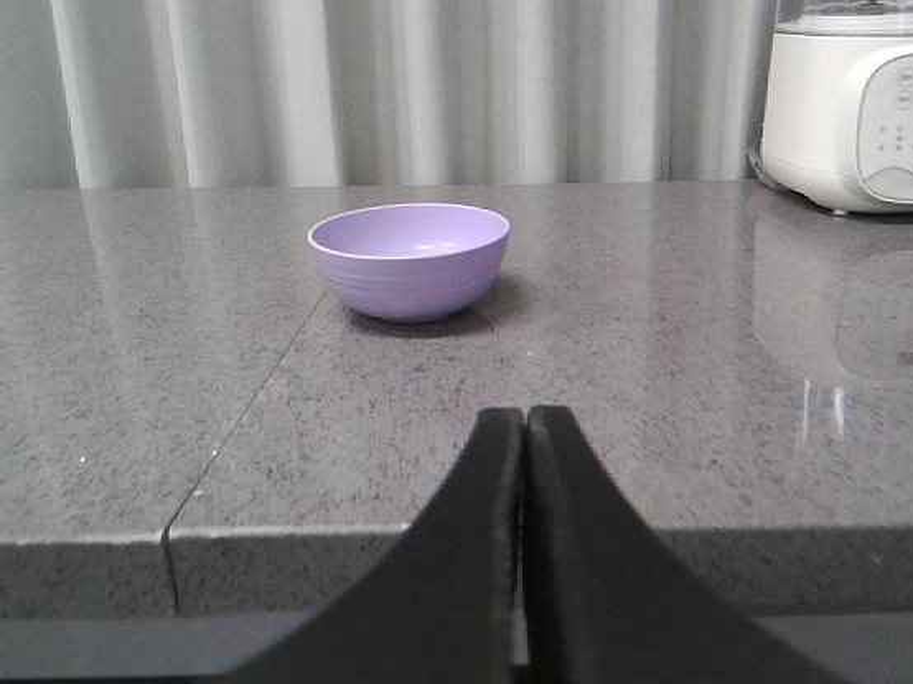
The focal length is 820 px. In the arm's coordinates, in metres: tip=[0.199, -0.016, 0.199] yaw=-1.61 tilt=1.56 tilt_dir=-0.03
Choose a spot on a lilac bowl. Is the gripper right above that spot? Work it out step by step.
Lilac bowl: pixel (404, 262)
Spot straight below the gripper: below the image
Gap right in the image ≈ -0.070 m
Gap up in the image ≈ 0.356 m
Image right, in the arm's axes = (cos(yaw), sin(yaw)) = (cos(-1.61), sin(-1.61)) = (-0.039, -0.999)
Image up, in the arm's axes = (-sin(yaw), cos(yaw)) = (0.999, -0.039)
Move = gap right × image right + gap up × image up = -0.070 × (-0.039, -0.999) + 0.356 × (0.999, -0.039) = (0.358, 0.056) m
New position = tip + move = (0.199, -0.016) + (0.358, 0.056) = (0.557, 0.040) m
Length of the move = √(0.358² + 0.056²) = 0.362 m
Lined up (within 0.02 m)? 0.362 ≥ 0.02, so no
